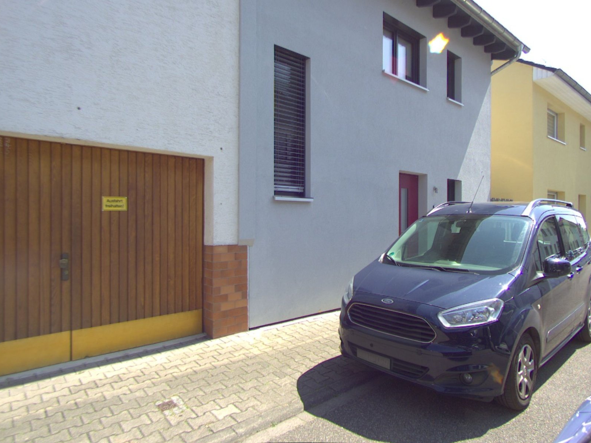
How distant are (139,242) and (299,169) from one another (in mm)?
2491

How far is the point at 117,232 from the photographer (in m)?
4.12

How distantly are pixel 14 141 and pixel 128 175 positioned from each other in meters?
1.04

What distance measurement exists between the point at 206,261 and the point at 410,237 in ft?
8.46

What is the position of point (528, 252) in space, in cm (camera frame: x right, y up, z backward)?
(211, -27, -328)

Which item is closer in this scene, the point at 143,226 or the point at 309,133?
the point at 143,226

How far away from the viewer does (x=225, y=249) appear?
4.64m

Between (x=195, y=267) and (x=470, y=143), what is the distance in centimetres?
729

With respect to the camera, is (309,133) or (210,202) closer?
(210,202)

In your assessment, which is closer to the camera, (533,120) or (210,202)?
(210,202)

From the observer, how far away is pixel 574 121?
13695mm

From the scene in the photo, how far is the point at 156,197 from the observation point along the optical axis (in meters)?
4.39

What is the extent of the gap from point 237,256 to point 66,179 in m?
2.04

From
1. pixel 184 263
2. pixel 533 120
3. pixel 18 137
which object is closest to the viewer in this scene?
pixel 18 137

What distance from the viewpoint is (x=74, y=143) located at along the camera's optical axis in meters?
3.84

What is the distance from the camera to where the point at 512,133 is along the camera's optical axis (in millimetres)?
11596

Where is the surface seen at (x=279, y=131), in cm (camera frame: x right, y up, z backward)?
(-23, 124, -528)

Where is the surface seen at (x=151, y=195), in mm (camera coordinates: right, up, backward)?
(-1701, 301, -4362)

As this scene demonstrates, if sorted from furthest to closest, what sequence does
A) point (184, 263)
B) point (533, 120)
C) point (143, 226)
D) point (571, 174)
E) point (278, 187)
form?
1. point (571, 174)
2. point (533, 120)
3. point (278, 187)
4. point (184, 263)
5. point (143, 226)

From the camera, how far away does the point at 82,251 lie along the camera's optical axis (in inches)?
154

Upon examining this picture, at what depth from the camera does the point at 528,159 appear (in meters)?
11.2

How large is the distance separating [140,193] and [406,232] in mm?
3204

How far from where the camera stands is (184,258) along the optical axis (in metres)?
4.61
